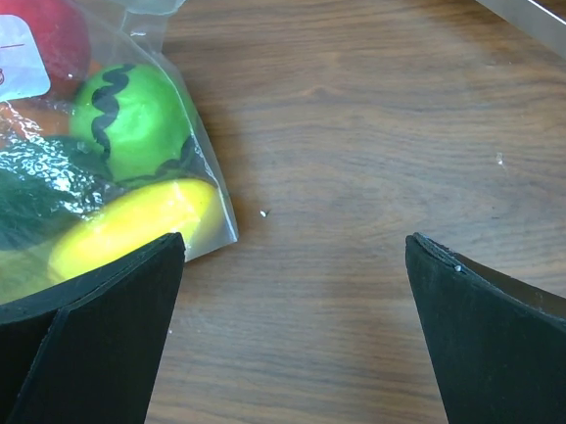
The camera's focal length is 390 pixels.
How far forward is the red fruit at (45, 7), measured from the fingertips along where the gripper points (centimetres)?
12.1 centimetres
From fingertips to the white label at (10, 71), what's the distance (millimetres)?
166 millimetres
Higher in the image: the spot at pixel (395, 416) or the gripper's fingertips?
the gripper's fingertips
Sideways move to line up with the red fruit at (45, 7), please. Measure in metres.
left: 0.130 metres
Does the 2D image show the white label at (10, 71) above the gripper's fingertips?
yes
